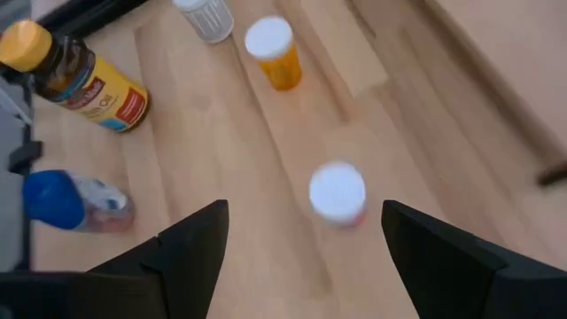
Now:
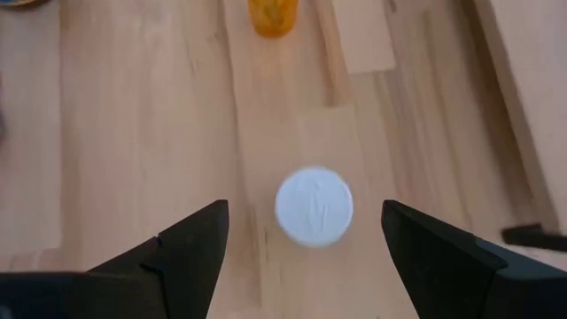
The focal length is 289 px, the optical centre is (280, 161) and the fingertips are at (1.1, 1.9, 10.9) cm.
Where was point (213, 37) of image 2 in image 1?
[249, 104]
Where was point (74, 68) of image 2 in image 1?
[167, 156]
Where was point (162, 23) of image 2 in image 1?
[212, 107]
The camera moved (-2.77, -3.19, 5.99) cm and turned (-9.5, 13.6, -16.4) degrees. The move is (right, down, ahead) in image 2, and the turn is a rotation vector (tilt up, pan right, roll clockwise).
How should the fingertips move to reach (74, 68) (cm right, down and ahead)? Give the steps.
Match in image 1: (167, 156)
Lens distortion: small
Without the rotation = (167, 156) rotated by (9.5, -13.6, 16.4) degrees = (89, 56)
Shift in x = 89 - 74 = 15 px
Pixels from centre = 89 - 280 = -191 px
Depth = (focal length × move right - pixels from centre × move ahead) / shift = (289 × (-2.77) - (-191) × 5.99) / 15 = (-800.53 - (-1144.09)) / 15 = 343.56 / 15 = 22.9 cm
Right of the camera ≈ -16.5 cm
Down from the camera ≈ -7.5 cm
Offset = (right, down, depth) - fingertips = (-16.5, -7.5, 22.9) - (1.1, 1.9, 10.9) = (-17.6, -9.4, 12.0) cm
Would the fingertips close on that exact spot? no
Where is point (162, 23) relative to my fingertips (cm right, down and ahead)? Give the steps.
Match in image 1: (212, 107)
Lens distortion: small
Without the rotation = (212, 107) rotated by (9.5, -13.6, 16.4) degrees = (157, 18)
Shift in x = 157 - 162 = -5 px, too small to triangulate
Depth by eye ≈ 24.3 cm
Right of the camera = (x - centre x) × depth / focal length = (162 - 280) × 24.3 / 289 = -9.9 cm
Down from the camera = (y - centre y) × depth / focal length = (23 - 161) × 24.3 / 289 = -11.6 cm
Offset = (right, down, depth) - fingertips = (-9.9, -11.6, 24.3) - (1.1, 1.9, 10.9) = (-11.0, -13.5, 13.4) cm
Would the fingertips close on that exact spot? no
